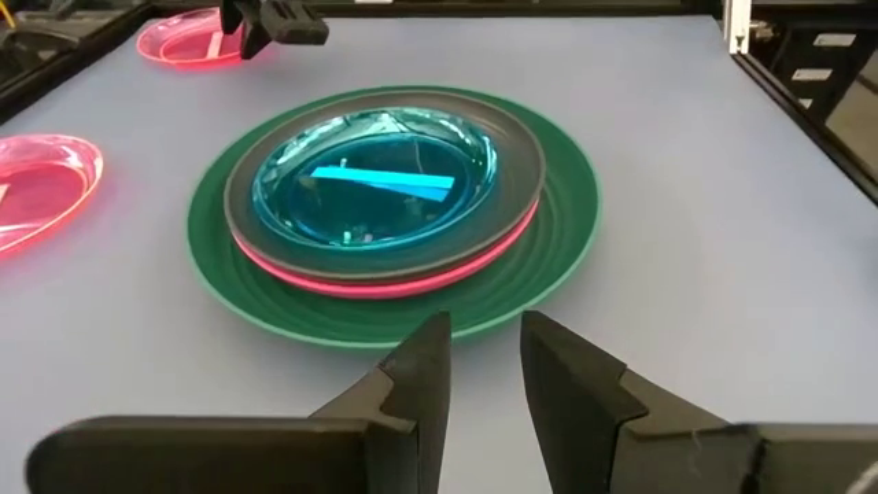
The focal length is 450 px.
Input: I need to know whether the hot pink plate located at (50, 163) is less than 630 mm from the hand's fingertips. Yes or no?
Output: yes
Input: Distance, please: fingertips to the large green plate located at (318, 320).
Output: around 128 mm
